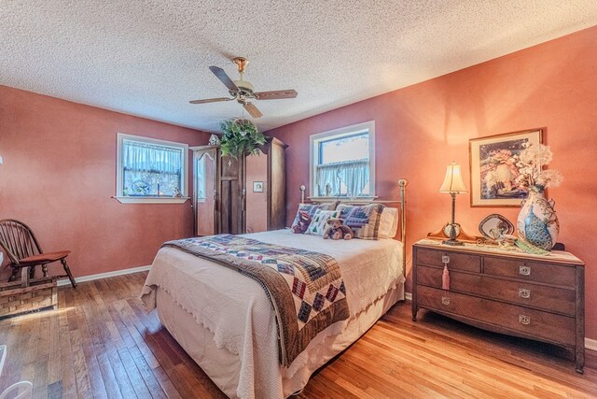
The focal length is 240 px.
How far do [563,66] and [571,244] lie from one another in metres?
1.50

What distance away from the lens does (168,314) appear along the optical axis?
206 centimetres

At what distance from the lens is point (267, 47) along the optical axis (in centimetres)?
220

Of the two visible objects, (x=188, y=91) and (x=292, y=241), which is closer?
(x=292, y=241)

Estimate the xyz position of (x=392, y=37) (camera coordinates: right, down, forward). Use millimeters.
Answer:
(801, -1379, 2080)

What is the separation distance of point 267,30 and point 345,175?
84.3 inches

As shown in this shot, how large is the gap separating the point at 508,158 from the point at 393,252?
55.2 inches

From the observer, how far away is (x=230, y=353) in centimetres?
142

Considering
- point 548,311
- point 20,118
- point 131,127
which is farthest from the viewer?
point 131,127

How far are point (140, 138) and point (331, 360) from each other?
168 inches

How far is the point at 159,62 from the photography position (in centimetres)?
244

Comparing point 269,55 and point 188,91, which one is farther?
point 188,91

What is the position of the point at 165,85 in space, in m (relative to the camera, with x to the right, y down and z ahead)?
(-1.60, -1.37, 2.93)

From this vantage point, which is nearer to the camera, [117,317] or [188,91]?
[117,317]

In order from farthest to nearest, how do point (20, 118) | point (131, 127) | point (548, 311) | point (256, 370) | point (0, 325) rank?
point (131, 127) > point (20, 118) > point (0, 325) > point (548, 311) > point (256, 370)

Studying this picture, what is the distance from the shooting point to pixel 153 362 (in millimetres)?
1757

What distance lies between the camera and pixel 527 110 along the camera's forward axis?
2.23 meters

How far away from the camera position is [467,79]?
8.34 feet

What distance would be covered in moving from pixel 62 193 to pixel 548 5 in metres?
5.50

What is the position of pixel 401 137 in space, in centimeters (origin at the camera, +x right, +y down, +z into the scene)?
(128, -76, 301)

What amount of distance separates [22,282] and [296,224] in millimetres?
3011

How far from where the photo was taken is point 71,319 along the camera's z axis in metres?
2.39

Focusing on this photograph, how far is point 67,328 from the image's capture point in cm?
221
